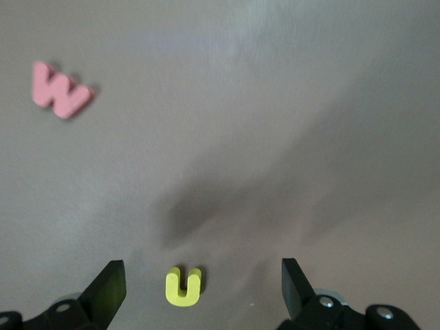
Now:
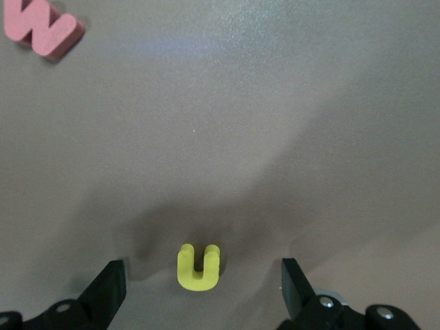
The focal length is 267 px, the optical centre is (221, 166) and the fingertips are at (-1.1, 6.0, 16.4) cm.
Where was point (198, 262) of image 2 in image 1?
[183, 283]
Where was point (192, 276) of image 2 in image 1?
[178, 294]
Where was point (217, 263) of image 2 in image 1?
[198, 283]
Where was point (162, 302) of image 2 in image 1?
[152, 315]
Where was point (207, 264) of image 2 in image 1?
[190, 284]
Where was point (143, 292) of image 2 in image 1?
[136, 305]
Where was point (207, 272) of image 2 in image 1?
[191, 290]
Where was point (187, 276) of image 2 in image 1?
[173, 294]
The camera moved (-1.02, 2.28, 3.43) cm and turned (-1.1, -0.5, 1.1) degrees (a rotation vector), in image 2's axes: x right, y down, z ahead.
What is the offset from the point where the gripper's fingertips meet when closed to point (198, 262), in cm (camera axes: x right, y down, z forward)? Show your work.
Match in image 1: (183, 283)
Lens distortion: small
Corrected for the turn = (183, 283) rotated by (1.1, 0.5, -1.1) degrees = (188, 277)
Parallax in y = 277 - 262 = 15 px
Pixels from centre = 277 - 166 = 111 px
Depth = (focal length * move down - pixels from centre * move ahead) / parallax = (267 * 2.28 - 111 * 3.43) / 15 = (608.76 - 380.73) / 15 = 228.03 / 15 = 15.2 cm
Right of the camera = (x - centre x) * depth / focal length = (198 - 221) * 15.2 / 267 = -1.3 cm
Down from the camera = (y - centre y) * depth / focal length = (262 - 166) * 15.2 / 267 = 5.5 cm
Offset = (right, down, depth) - fingertips = (-1.3, 5.5, 15.2) - (-1.1, 6.0, 16.4) = (-0.2, -0.5, -1.2) cm
If I closed now, would that point be between the fingertips? yes
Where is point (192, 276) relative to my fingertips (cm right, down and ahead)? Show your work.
Match in image 1: (178, 294)
Lens distortion: small, but the parallax is too slight for a reliable depth
Depth: about 14.7 cm
Right of the camera = (x - centre x) * depth / focal length = (192 - 221) * 14.7 / 267 = -1.6 cm
Down from the camera = (y - centre y) * depth / focal length = (276 - 166) * 14.7 / 267 = 6.1 cm
Offset = (right, down, depth) - fingertips = (-1.6, 6.1, 14.7) - (-1.1, 6.0, 16.4) = (-0.5, 0.1, -1.7) cm
If I closed now, would that point be between the fingertips? yes
